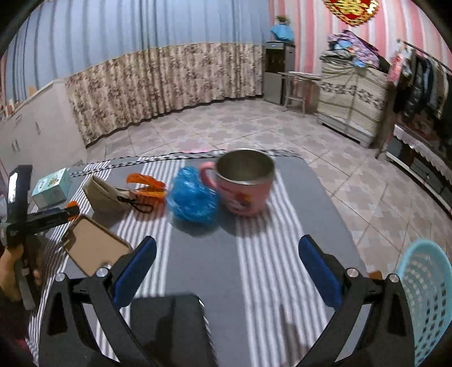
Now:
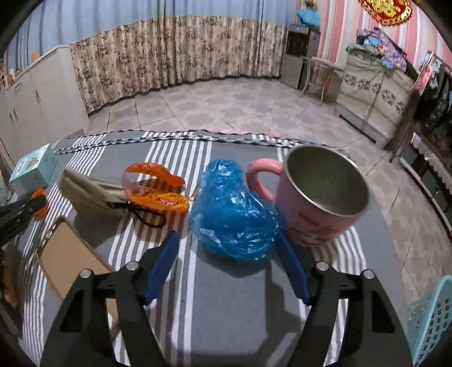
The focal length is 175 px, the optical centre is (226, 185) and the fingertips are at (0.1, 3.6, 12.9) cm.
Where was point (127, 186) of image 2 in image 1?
[130, 189]
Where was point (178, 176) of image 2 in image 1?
[161, 182]
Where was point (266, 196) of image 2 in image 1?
[211, 184]
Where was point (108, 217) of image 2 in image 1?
[117, 211]
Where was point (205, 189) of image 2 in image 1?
[173, 183]
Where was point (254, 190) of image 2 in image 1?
[205, 182]
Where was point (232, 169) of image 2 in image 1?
[191, 171]
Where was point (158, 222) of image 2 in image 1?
[149, 210]
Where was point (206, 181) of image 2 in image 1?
[175, 180]
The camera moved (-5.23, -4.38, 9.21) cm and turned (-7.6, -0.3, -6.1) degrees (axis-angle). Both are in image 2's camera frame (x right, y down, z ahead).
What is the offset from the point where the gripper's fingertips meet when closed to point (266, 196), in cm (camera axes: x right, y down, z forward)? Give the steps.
Same point in image 1: (211, 184)
Lens distortion: small
Corrected for the turn = (211, 184) rotated by (7.6, 0.3, 6.1) degrees = (213, 159)
Parallax in x = 213 - 266 = -53 px
Pixels from centre = 213 - 226 = -13 px
Depth = (focal length · move right - pixels from centre · move ahead) / parallax = (175 · (-5.23) - (-13) · 9.21) / (-53) = (-915.25 - (-119.73)) / (-53) = -795.52 / (-53) = 15.0 cm
Right of the camera = (x - centre x) · depth / focal length = (266 - 226) · 15.0 / 175 = 3.4 cm
Down from the camera = (y - centre y) · depth / focal length = (196 - 185) · 15.0 / 175 = 0.9 cm
Offset = (right, down, depth) - fingertips = (3.4, 0.9, 15.0) - (0.1, 3.6, 12.9) = (3.3, -2.7, 2.1) cm
Between the fingers? no
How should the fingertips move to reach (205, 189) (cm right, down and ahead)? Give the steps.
Same point in image 1: (173, 183)
Lens distortion: small
Corrected for the turn = (173, 183) rotated by (7.6, 0.3, 6.1) degrees = (175, 154)
Parallax in y = 154 - 189 = -35 px
Pixels from centre = 154 - 185 = -31 px
Depth = (focal length · move down - pixels from centre · move ahead) / parallax = (175 · (-4.38) - (-31) · 9.21) / (-35) = (-766.5 - (-285.51)) / (-35) = -480.99 / (-35) = 13.7 cm
Right of the camera = (x - centre x) · depth / focal length = (205 - 226) · 13.7 / 175 = -1.6 cm
Down from the camera = (y - centre y) · depth / focal length = (189 - 185) · 13.7 / 175 = 0.3 cm
Offset = (right, down, depth) - fingertips = (-1.6, 0.3, 13.7) - (0.1, 3.6, 12.9) = (-1.7, -3.3, 0.8) cm
Between the fingers? no
